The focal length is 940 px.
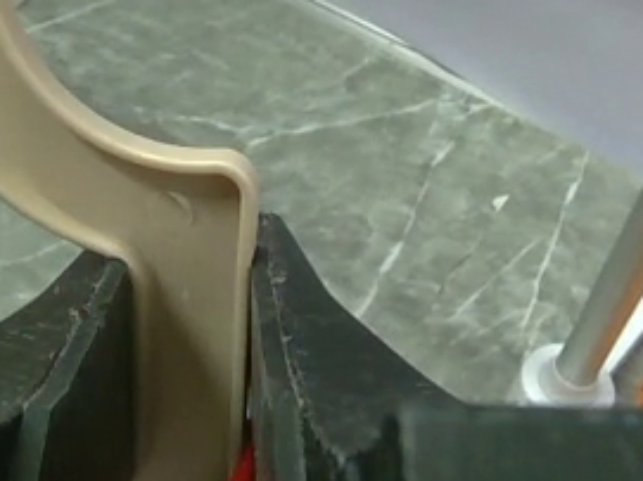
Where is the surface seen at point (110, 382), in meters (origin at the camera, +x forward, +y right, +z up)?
(0.100, -0.023, -0.015)

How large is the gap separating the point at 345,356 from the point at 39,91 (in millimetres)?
51

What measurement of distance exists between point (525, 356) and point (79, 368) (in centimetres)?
57.8

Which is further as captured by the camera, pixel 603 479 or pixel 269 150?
pixel 269 150

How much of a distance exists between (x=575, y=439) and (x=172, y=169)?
8.6cm

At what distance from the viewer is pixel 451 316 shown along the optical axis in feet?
2.143

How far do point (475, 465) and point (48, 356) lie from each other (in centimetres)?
6.2

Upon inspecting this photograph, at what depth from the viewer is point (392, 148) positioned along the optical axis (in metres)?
0.739

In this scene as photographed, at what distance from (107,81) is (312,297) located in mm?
686

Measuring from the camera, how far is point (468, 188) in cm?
71.9

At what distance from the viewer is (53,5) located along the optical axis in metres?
0.806

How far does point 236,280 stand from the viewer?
0.122 metres

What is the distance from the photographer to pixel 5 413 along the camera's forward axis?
7.2 centimetres

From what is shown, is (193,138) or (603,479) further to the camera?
(193,138)

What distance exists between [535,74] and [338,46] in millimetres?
166

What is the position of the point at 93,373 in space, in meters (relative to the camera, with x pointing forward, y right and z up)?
(0.090, -0.022, -0.013)

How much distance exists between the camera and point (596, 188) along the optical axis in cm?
73.0

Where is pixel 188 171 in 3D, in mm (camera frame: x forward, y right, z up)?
(115, -17, 9)

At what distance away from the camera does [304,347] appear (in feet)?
0.304

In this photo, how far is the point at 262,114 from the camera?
74.7 centimetres
